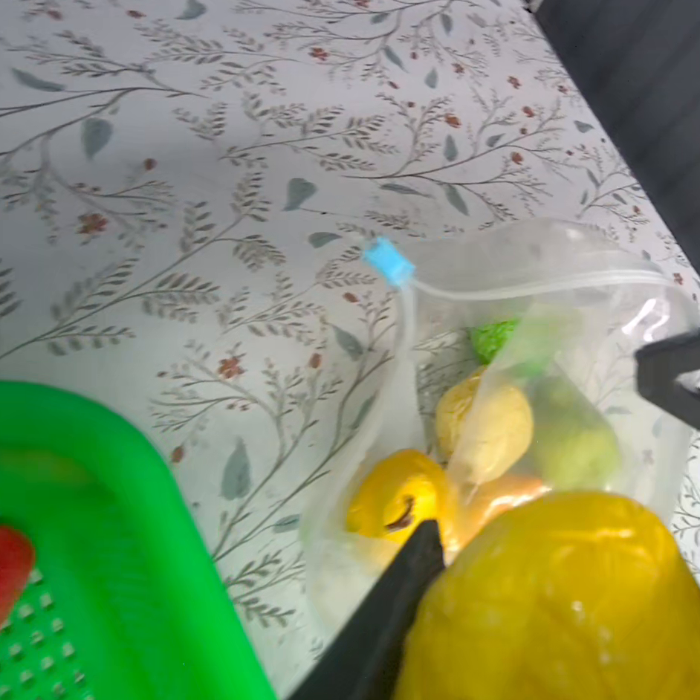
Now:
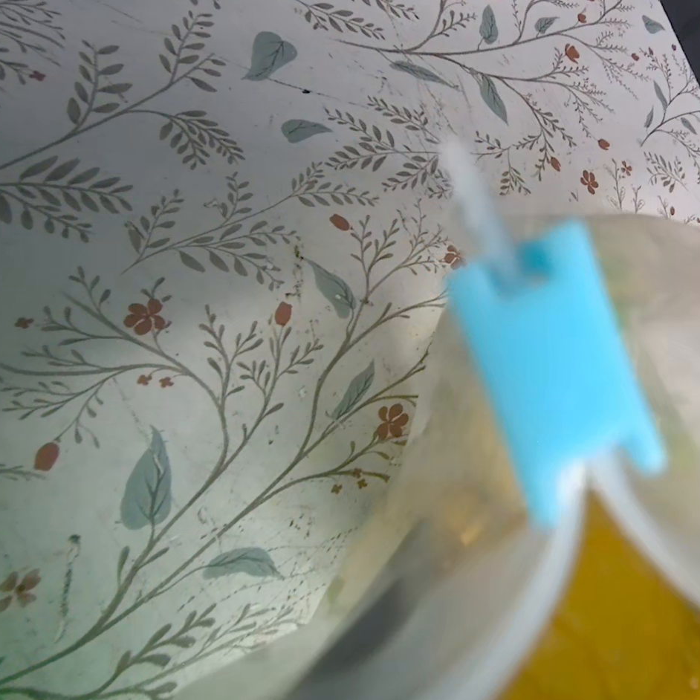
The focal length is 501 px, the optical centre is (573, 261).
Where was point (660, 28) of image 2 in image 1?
[590, 127]
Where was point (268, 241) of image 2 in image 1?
[303, 314]
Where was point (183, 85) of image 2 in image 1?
[246, 220]
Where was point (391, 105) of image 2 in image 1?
[382, 214]
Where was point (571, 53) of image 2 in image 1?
[516, 158]
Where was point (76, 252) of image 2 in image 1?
[188, 330]
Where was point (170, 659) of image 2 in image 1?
[255, 583]
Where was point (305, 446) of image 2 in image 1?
[333, 448]
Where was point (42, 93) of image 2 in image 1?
[165, 236]
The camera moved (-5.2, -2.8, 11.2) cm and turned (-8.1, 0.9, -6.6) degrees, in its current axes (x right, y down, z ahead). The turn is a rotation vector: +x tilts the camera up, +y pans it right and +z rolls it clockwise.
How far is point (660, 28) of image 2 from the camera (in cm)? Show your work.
In image 1: (590, 127)
Lens distortion: small, but non-square pixels can throw off triangulation
Estimated depth ≈ 49.8 cm
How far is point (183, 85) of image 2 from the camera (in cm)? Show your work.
In image 1: (246, 220)
Lens distortion: small, but non-square pixels can throw off triangulation
Estimated depth ≈ 22.7 cm
